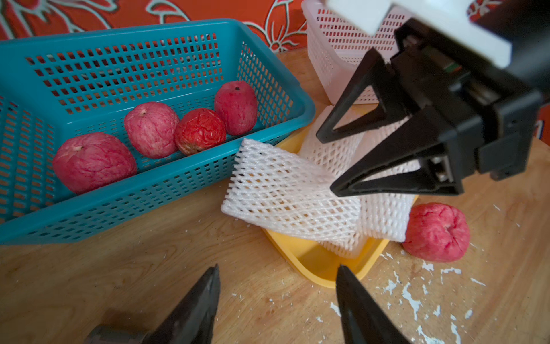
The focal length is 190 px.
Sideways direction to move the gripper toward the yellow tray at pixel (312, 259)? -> right
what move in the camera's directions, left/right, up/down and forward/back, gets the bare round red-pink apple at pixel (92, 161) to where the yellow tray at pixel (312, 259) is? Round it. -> right by 0.24 meters, down by 0.11 meters, forward by 0.03 meters
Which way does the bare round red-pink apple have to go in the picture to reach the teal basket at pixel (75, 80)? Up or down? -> up
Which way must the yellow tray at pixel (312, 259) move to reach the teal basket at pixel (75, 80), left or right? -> left
